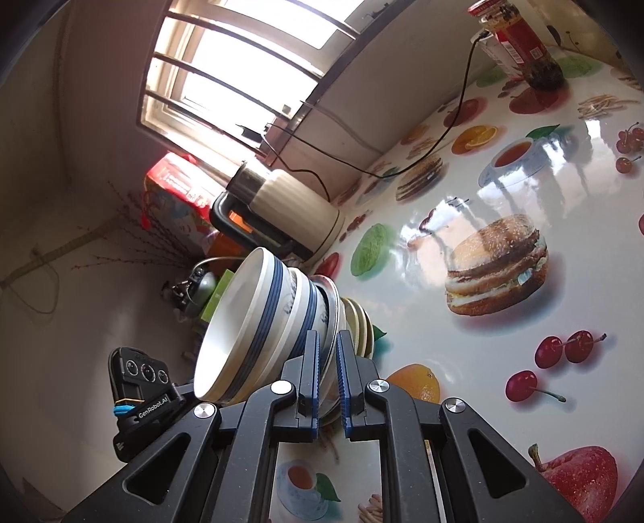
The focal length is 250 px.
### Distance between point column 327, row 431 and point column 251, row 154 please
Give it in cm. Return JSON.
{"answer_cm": 69.6}

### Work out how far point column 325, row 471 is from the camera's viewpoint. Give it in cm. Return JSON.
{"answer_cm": 17.9}

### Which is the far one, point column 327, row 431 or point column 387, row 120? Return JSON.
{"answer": "point column 387, row 120"}

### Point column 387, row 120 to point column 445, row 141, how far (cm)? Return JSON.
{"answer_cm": 20.7}

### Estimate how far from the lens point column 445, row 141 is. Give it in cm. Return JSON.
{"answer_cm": 31.2}

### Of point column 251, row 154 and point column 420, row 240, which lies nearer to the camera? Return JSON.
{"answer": "point column 420, row 240"}

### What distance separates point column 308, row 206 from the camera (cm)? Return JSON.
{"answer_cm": 47.1}

